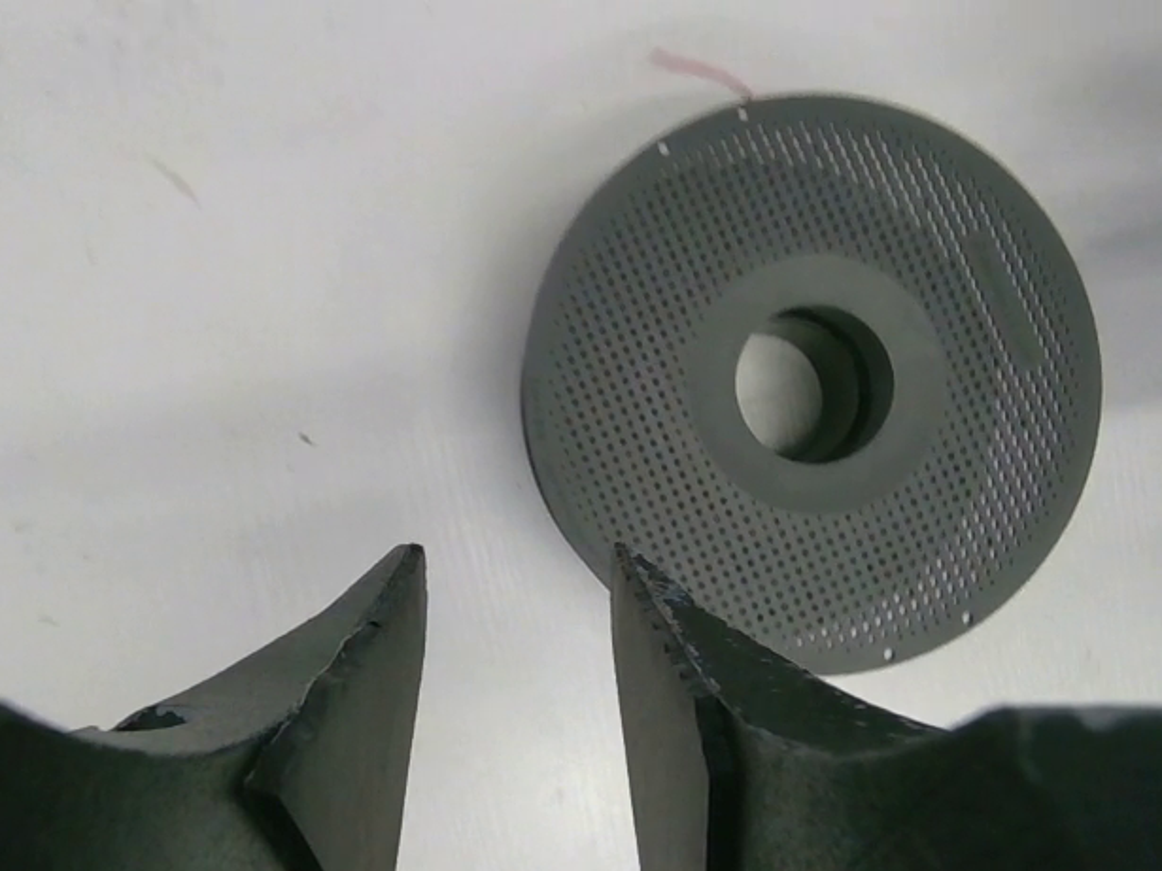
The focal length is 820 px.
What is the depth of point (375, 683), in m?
0.095
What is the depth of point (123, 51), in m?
0.333
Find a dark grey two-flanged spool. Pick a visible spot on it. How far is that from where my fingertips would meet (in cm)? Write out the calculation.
Where the fingertips would meet: pixel (524, 563), depth ~ 14.9 cm
Dark grey two-flanged spool: pixel (813, 206), depth ~ 27.0 cm
Forward = object depth - fingertip depth = 27.0 - 14.9 = 12.1 cm
Right of the fingertips ~ 9.4 cm
Down from the fingertips ~ -10.3 cm
Straight-line distance = sqrt(forward**2 + right**2 + down**2) = sqrt(12.1**2 + 9.4**2 + (-10.3)**2) = 18.5 cm
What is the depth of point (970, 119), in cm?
33.7
